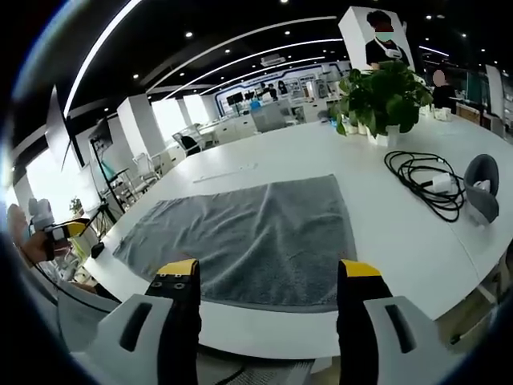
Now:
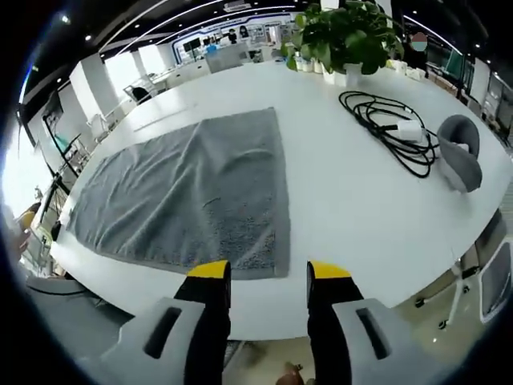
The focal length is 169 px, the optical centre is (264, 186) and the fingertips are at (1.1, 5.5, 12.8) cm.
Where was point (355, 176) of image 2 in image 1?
[402, 229]
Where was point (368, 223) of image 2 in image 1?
[413, 263]
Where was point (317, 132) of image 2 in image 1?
[371, 196]
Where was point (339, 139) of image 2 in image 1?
[389, 201]
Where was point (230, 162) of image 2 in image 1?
[306, 224]
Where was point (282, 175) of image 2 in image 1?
[349, 232]
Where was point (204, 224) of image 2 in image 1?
[291, 272]
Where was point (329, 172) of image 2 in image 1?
[383, 228]
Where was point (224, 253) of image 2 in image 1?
[311, 294]
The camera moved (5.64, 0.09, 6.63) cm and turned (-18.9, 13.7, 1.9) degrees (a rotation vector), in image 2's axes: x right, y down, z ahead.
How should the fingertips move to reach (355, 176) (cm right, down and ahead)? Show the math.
Match in image 1: (402, 229)
Lens distortion: too large to triangulate
Estimated depth ≈ 20.6 cm
Right of the camera ≈ 12.3 cm
Down from the camera ≈ -1.5 cm
From the fingertips = (right, down, depth) − fingertips = (12.3, -1.5, 20.6) − (1.1, 5.5, 12.8) = (11.2, -7.0, 7.8) cm
Would the fingertips close on that exact spot? no
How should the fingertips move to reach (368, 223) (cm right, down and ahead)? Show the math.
Match in image 1: (413, 263)
Lens distortion: too large to triangulate
Estimated depth ≈ 16.2 cm
Right of the camera ≈ 11.7 cm
Down from the camera ≈ 4.1 cm
From the fingertips = (right, down, depth) − fingertips = (11.7, 4.1, 16.2) − (1.1, 5.5, 12.8) = (10.6, -1.4, 3.4) cm
Would the fingertips close on that exact spot? no
